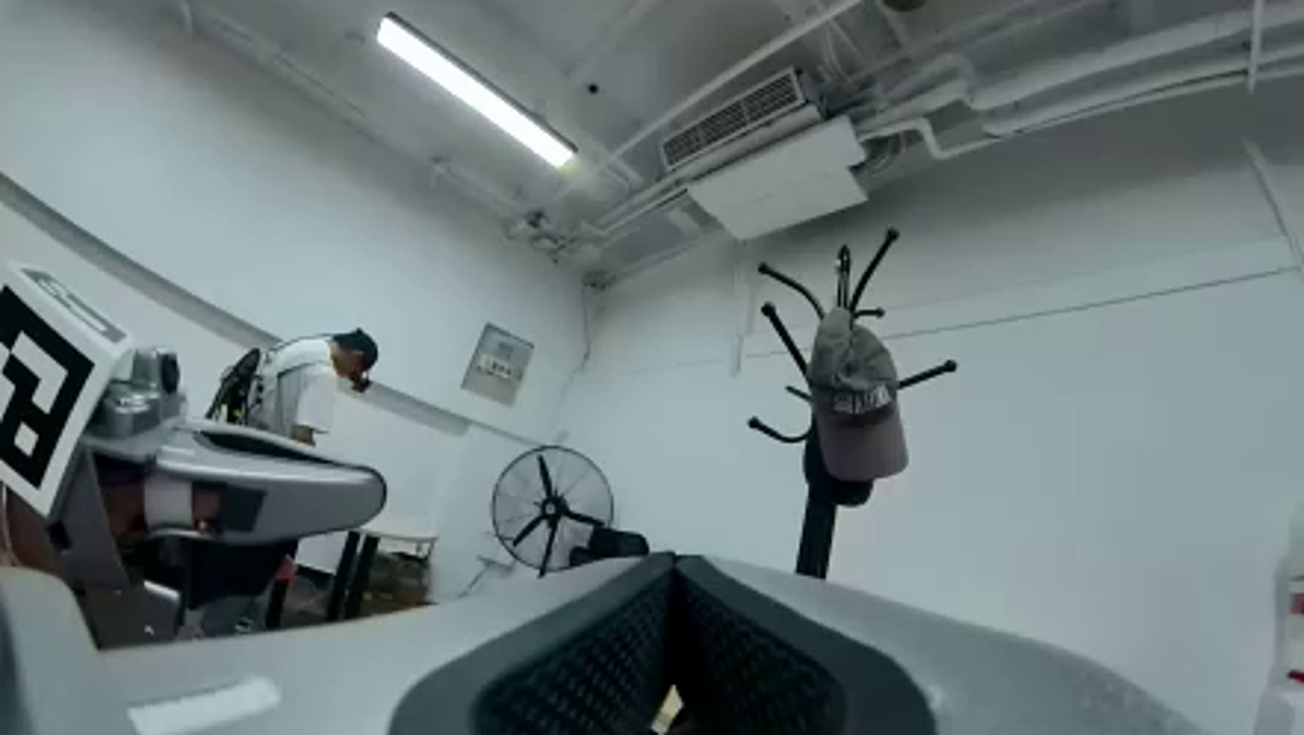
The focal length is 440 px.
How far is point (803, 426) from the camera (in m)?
2.05
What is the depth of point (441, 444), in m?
3.04
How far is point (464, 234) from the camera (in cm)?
327.2
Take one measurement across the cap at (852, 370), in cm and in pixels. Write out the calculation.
Real size ~ 24.6 cm
Edge pixels: (845, 310), (866, 480)
Size in the image = sqrt((866 - 845)**2 + (480 - 310)**2) = 171 px
